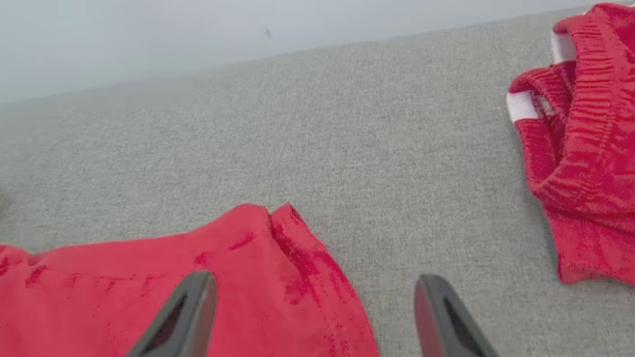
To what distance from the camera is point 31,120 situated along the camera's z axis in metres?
0.433

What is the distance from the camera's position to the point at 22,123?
43.2 cm

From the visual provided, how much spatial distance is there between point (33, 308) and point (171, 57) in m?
0.529

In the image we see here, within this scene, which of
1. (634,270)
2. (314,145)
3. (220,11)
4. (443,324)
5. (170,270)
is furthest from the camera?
(220,11)

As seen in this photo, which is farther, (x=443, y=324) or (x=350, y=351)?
(x=350, y=351)

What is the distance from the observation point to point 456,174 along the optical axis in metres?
0.271

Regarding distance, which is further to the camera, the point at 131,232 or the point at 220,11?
the point at 220,11

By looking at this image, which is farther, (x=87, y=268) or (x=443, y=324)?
(x=87, y=268)

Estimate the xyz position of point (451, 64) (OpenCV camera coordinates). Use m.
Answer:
(0.091, -0.077, 0.352)

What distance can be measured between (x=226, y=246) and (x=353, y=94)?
0.498 feet

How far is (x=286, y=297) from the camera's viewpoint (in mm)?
220

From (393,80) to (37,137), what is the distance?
0.279m

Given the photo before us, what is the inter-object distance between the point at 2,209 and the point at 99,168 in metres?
0.069

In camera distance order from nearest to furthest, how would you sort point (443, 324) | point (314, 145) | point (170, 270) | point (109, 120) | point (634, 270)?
point (443, 324) < point (634, 270) < point (170, 270) < point (314, 145) < point (109, 120)

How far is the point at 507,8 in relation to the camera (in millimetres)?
627

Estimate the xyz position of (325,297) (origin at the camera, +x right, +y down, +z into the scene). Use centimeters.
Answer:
(0.4, 5.2, 21.8)

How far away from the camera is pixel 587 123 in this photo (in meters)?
0.207

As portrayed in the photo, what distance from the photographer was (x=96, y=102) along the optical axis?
0.432m

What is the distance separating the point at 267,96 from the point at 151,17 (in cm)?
38.7

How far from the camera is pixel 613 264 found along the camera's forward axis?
0.663ft

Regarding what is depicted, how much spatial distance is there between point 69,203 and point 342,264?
191 mm

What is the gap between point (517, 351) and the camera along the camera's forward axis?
0.650 ft

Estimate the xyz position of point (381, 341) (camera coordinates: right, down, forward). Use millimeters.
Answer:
(27, 69, 211)
